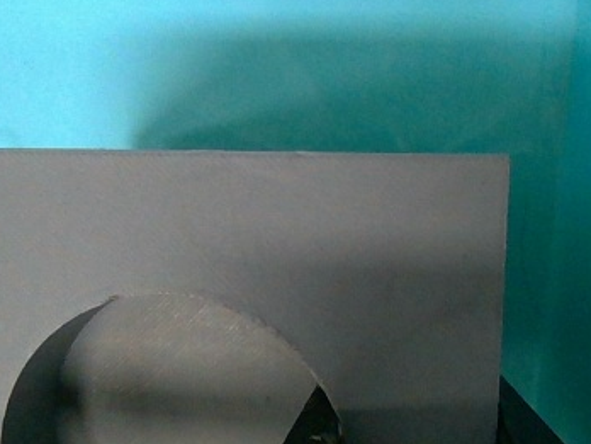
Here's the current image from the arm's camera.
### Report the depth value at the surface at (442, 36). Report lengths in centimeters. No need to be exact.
17

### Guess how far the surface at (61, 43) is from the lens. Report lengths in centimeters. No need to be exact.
18

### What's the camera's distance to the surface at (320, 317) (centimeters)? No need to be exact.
9

